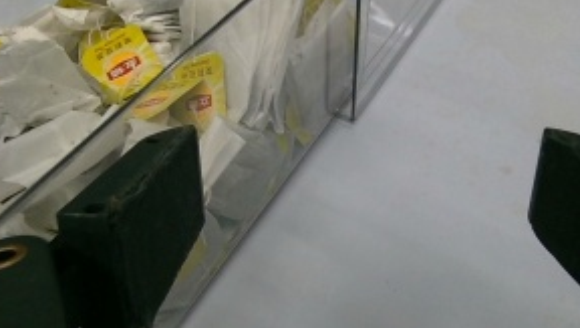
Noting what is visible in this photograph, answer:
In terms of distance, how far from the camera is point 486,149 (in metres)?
0.207

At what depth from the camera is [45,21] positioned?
0.201m

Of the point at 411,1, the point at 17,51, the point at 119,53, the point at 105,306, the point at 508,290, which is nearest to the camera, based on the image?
the point at 105,306

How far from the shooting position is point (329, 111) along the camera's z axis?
20.6cm

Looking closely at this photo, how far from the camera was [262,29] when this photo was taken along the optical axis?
6.15 inches

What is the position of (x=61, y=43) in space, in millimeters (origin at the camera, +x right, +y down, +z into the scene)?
(-102, -55, 204)

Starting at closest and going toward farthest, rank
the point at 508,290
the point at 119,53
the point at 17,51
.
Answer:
the point at 17,51 → the point at 508,290 → the point at 119,53

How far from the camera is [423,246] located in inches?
7.13

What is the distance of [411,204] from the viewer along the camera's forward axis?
19.3 centimetres

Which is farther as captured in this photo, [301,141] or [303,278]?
[301,141]

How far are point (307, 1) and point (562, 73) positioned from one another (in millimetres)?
172

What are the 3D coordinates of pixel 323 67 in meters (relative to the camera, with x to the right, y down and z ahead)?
(0.014, -0.040, 0.178)

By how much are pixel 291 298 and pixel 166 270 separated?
0.103 meters

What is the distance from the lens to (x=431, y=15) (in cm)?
27.3

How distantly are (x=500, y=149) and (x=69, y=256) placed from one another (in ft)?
0.640

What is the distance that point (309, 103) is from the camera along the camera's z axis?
187mm

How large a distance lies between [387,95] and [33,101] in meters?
0.162

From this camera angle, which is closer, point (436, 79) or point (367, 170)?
point (367, 170)

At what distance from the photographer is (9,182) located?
0.398 feet

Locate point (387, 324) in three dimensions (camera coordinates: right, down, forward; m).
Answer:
(0.037, 0.060, 0.165)

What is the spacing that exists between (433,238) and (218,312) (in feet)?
0.301

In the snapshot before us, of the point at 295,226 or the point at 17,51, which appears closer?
the point at 17,51

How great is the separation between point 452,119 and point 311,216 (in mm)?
91
